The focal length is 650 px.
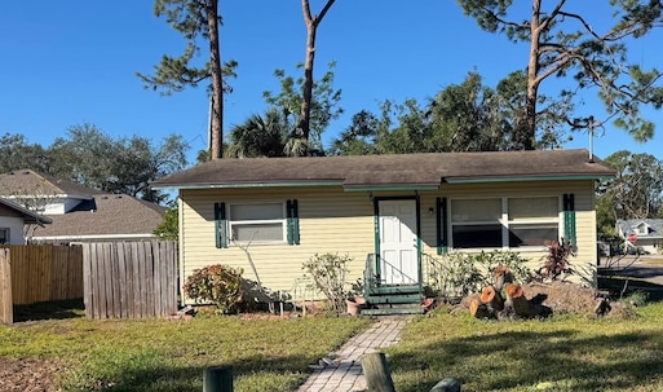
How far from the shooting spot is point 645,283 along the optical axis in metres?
20.4

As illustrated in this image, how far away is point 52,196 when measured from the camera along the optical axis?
106 feet

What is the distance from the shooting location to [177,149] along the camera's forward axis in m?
54.6

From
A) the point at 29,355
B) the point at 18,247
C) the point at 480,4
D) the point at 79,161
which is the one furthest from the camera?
the point at 79,161

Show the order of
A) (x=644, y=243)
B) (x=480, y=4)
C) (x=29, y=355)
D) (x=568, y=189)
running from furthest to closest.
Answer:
(x=644, y=243)
(x=480, y=4)
(x=568, y=189)
(x=29, y=355)

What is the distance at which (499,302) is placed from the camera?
11.1 m

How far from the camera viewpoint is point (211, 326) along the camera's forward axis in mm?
11662

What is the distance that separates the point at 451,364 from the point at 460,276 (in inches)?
240

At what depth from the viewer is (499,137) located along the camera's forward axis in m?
24.8

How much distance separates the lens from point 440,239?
44.6ft

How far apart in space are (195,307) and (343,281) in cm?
313

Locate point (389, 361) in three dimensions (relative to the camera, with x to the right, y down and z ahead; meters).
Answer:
(0.70, 1.99, 7.81)

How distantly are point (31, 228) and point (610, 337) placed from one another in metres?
29.2

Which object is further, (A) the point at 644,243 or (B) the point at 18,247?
(A) the point at 644,243

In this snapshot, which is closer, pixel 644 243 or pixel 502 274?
pixel 502 274

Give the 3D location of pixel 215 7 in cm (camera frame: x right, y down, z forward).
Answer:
(-420, -681, 2364)

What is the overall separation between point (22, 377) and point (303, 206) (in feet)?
22.9

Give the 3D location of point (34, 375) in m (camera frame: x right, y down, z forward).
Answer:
(-3.64, 2.20, 8.01)

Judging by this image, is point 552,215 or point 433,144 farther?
point 433,144

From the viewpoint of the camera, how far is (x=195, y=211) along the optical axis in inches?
546

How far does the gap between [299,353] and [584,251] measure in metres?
7.35

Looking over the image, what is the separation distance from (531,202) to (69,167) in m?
46.8

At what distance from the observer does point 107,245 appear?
13.5m
